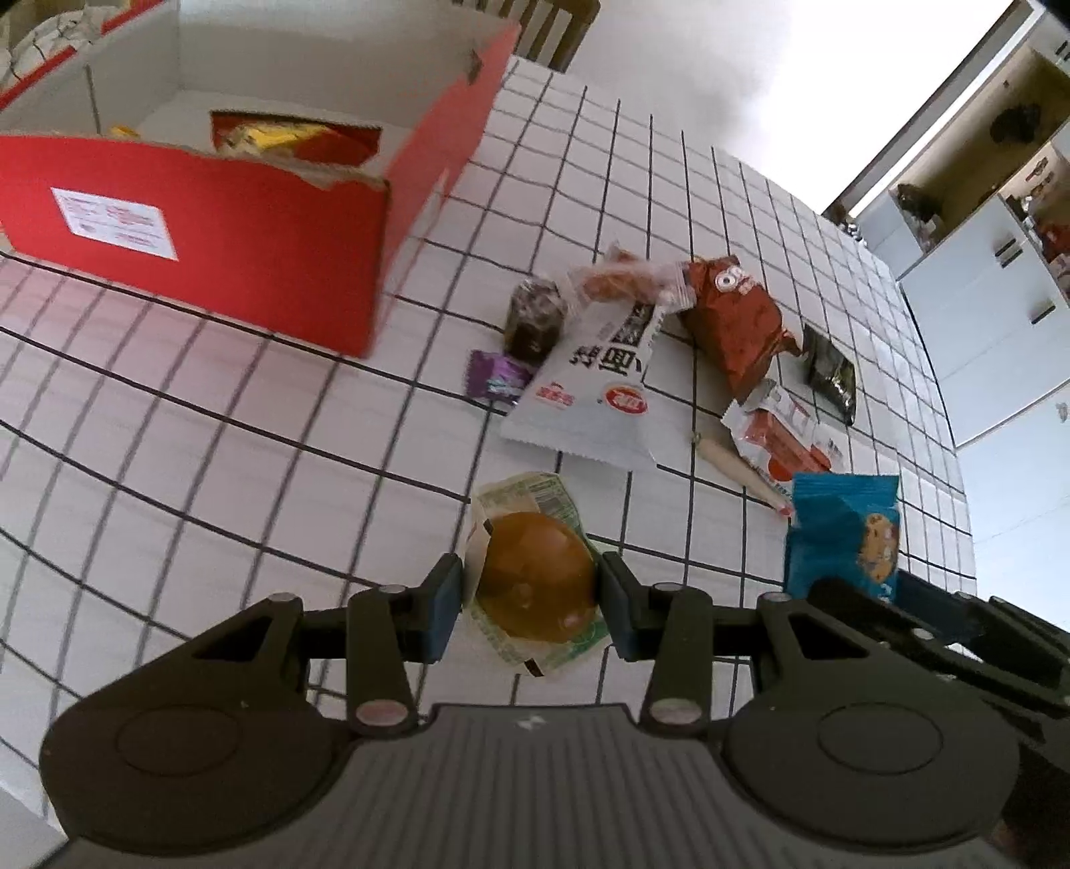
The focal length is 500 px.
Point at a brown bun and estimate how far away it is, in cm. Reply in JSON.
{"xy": [536, 583], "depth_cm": 12.7}
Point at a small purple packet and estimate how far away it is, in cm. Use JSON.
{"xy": [499, 378], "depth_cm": 22.9}
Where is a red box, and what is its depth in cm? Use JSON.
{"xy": [235, 236], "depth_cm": 15.2}
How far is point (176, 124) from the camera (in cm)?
23.8
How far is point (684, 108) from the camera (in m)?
0.913
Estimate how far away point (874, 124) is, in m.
0.784
